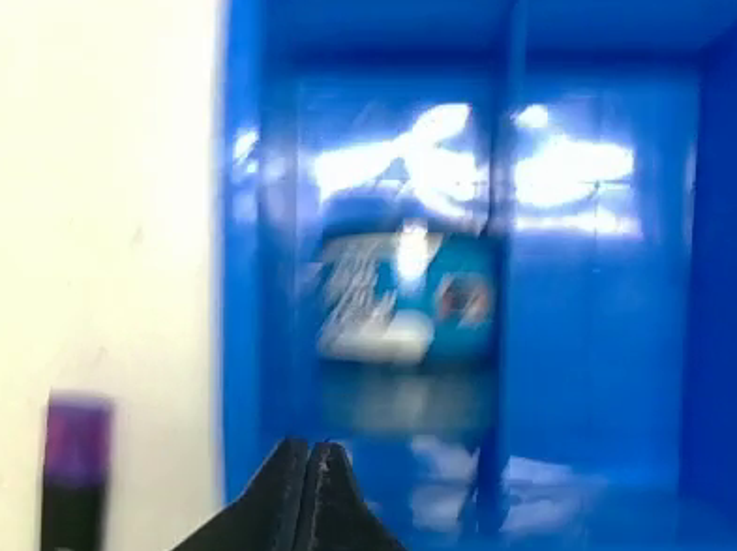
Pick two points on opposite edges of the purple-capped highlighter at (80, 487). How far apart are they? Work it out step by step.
Actual size: about 2.6 cm
Endpoints: (42, 485), (105, 489)
Apparent size = sqrt((105 - 42)^2 + (489 - 485)^2) = 63 px
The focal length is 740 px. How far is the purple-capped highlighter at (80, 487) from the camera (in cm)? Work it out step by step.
Distance = focal length * actual size / apparent size = 740 * 2.6 / 63 = 30.5 cm
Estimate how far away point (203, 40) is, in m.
0.30
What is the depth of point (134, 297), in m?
0.32
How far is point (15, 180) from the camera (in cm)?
31.2
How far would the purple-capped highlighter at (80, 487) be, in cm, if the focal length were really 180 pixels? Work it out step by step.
Distance = focal length * actual size / apparent size = 180 * 2.6 / 63 = 7.4 cm
